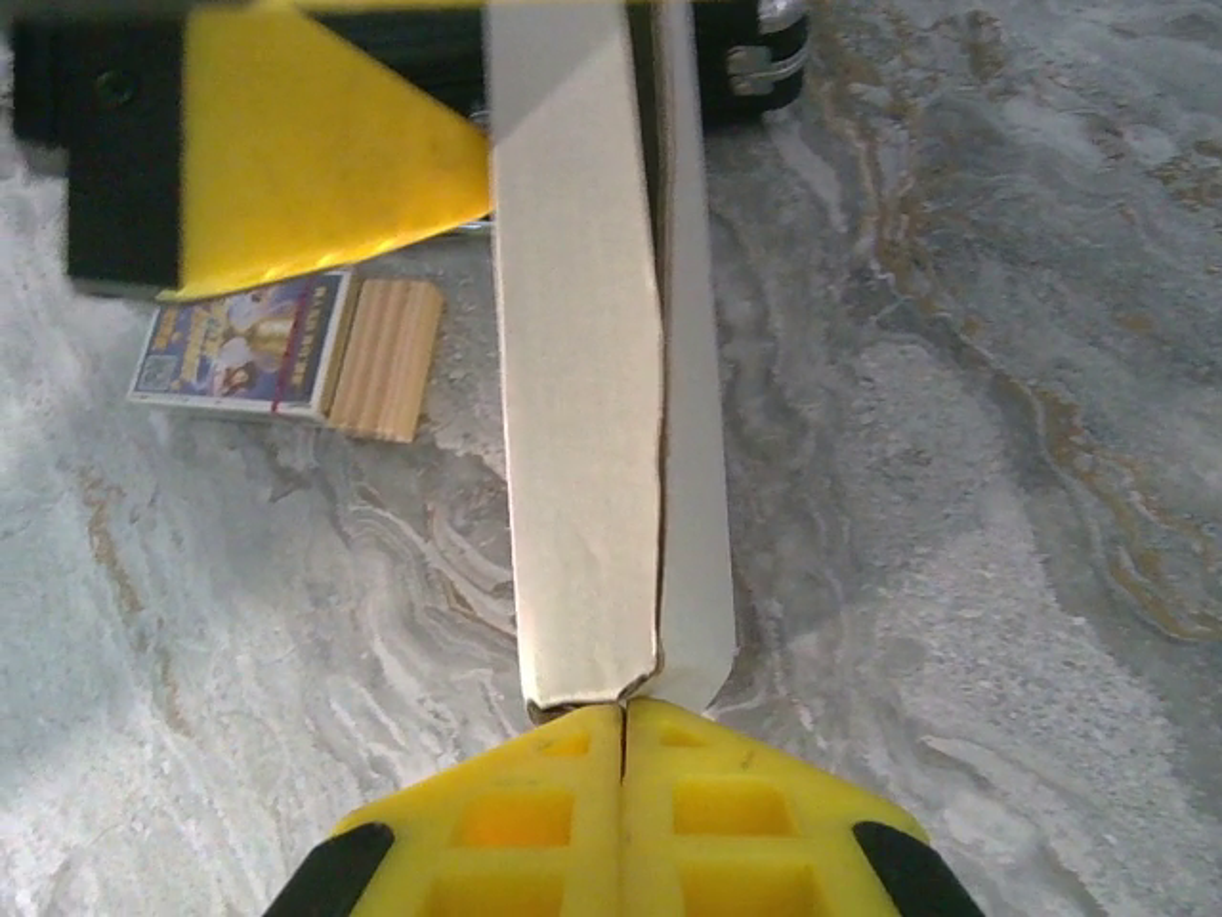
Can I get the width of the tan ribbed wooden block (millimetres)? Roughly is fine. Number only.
32

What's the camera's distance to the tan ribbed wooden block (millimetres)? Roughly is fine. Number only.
275

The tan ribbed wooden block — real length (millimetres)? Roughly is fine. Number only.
62

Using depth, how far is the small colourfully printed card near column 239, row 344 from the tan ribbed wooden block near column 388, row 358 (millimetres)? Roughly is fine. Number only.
63

